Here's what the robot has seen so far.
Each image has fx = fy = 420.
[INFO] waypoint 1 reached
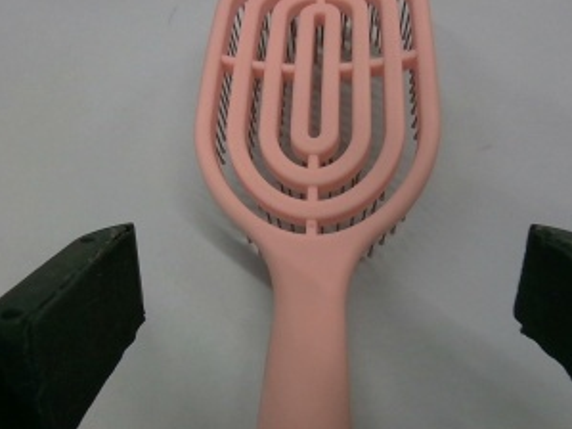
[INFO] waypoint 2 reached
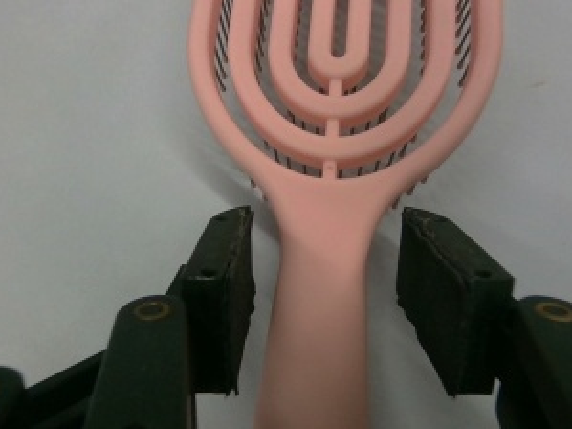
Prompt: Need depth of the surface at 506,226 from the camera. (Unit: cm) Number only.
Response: 11.9

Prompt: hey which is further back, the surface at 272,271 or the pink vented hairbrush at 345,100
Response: surface at 272,271

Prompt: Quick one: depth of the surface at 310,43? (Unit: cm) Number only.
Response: 9.1

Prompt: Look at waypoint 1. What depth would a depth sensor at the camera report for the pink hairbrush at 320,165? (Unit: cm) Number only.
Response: 10.7

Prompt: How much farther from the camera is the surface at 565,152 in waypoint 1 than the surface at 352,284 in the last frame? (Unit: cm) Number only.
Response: 7.4

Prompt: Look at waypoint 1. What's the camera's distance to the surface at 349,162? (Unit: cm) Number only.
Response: 11.0

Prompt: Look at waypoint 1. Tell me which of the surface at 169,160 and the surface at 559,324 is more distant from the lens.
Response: surface at 169,160

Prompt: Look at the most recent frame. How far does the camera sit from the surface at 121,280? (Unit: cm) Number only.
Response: 11.6

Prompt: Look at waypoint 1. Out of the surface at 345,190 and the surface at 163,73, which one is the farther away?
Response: surface at 163,73

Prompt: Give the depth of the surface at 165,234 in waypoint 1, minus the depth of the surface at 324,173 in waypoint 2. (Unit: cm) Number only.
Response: 5.8

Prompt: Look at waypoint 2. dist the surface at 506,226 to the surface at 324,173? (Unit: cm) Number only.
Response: 6.4

